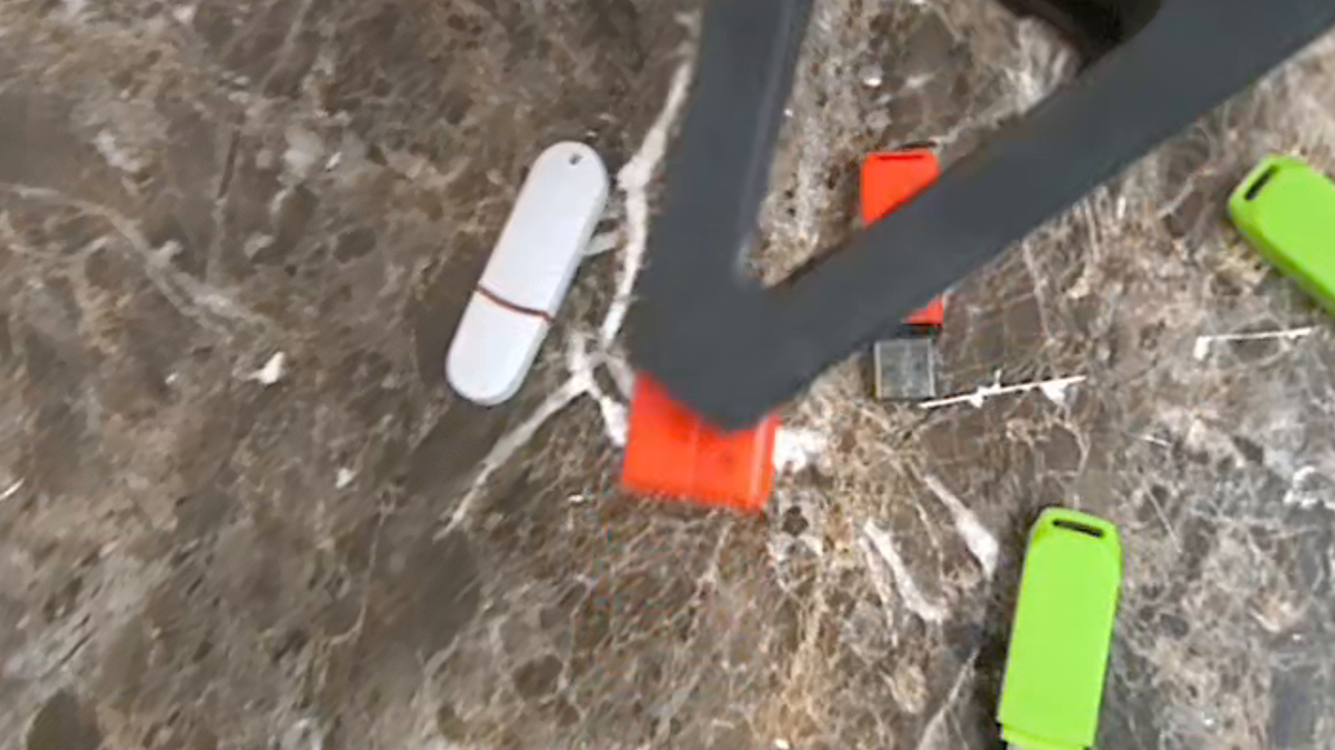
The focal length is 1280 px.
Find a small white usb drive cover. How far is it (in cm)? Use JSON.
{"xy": [558, 208], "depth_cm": 29.1}
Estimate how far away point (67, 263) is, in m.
0.313
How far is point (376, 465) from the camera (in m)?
0.288
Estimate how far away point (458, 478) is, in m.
0.285
